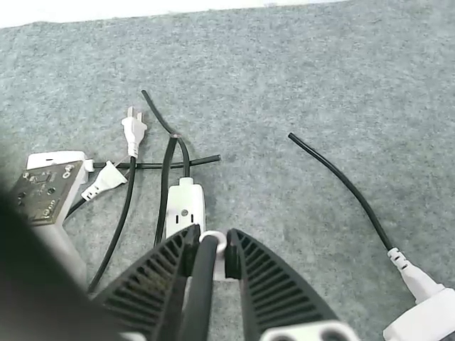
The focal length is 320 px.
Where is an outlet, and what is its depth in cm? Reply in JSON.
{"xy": [185, 209], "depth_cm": 25.6}
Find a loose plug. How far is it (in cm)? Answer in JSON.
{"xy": [133, 128], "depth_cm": 30.3}
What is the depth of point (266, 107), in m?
0.315
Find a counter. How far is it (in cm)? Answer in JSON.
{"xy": [320, 86], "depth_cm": 31.9}
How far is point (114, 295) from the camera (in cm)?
8.6
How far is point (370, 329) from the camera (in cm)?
22.5
